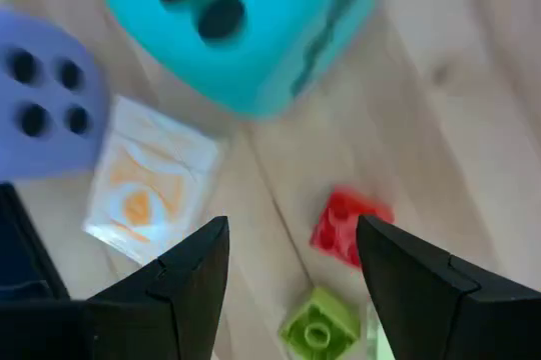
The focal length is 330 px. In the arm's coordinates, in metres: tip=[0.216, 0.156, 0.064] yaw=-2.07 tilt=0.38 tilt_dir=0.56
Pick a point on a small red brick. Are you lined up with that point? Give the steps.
Small red brick: at (345, 225)
Going straight down, the gripper lands at: (329, 194)
Error right in the image ≈ 0.010 m
Error up in the image ≈ -0.012 m
Image right, in the arm's axes = (cos(yaw), sin(yaw)) = (cos(-2.07), sin(-2.07)) = (-0.479, -0.878)
Image up, in the arm's axes = (-sin(yaw), cos(yaw)) = (0.878, -0.479)
Move = error right × image right + error up × image up = 0.010 × (-0.479, -0.878) + (-0.012) × (0.878, -0.479) = (-0.015, -0.003) m
Target = tip + move = (0.216, 0.156) + (-0.015, -0.003) = (0.201, 0.153) m
Distance to move = √((-0.015)² + (-0.003)²) = 0.015 m
Lined up (within 0.02 m)? 0.015 < 0.02, so yes
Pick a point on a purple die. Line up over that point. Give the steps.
Purple die: at (19, 95)
Going straight down, the gripper lands at: (329, 194)
Error right in the image ≈ -0.137 m
Error up in the image ≈ 0.049 m
Image right, in the arm's axes = (cos(yaw), sin(yaw)) = (cos(-2.07), sin(-2.07)) = (-0.479, -0.878)
Image up, in the arm's axes = (-sin(yaw), cos(yaw)) = (0.878, -0.479)
Move = error right × image right + error up × image up = -0.137 × (-0.479, -0.878) + 0.049 × (0.878, -0.479) = (0.109, 0.097) m
Target = tip + move = (0.216, 0.156) + (0.109, 0.097) = (0.325, 0.253) m
Distance to move = √(0.109² + 0.097²) = 0.146 m
Lined up before moving (within 0.02 m)? 0.146 ≥ 0.02, so no
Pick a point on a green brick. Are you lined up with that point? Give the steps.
Green brick: at (321, 325)
Going straight down, the gripper lands at: (329, 194)
Error right in the image ≈ 0.000 m
Error up in the image ≈ -0.066 m
Image right, in the arm's axes = (cos(yaw), sin(yaw)) = (cos(-2.07), sin(-2.07)) = (-0.479, -0.878)
Image up, in the arm's axes = (-sin(yaw), cos(yaw)) = (0.878, -0.479)
Move = error right × image right + error up × image up = 0.000 × (-0.479, -0.878) + (-0.066) × (0.878, -0.479) = (-0.058, 0.032) m
Target = tip + move = (0.216, 0.156) + (-0.058, 0.032) = (0.158, 0.188) m
Distance to move = √((-0.058)² + 0.032²) = 0.066 m
Lined up (within 0.02 m)? 0.066 ≥ 0.02, so no
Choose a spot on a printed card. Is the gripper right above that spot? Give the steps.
Printed card: at (150, 185)
Going straight down, the gripper lands at: (329, 194)
Error right in the image ≈ -0.099 m
Error up in the image ≈ 0.000 m
Image right, in the arm's axes = (cos(yaw), sin(yaw)) = (cos(-2.07), sin(-2.07)) = (-0.479, -0.878)
Image up, in the arm's axes = (-sin(yaw), cos(yaw)) = (0.878, -0.479)
Move = error right × image right + error up × image up = -0.099 × (-0.479, -0.878) + 0.000 × (0.878, -0.479) = (0.047, 0.087) m
Target = tip + move = (0.216, 0.156) + (0.047, 0.087) = (0.263, 0.243) m
Distance to move = √(0.047² + 0.087²) = 0.099 m
Lined up (within 0.02 m)? 0.099 ≥ 0.02, so no
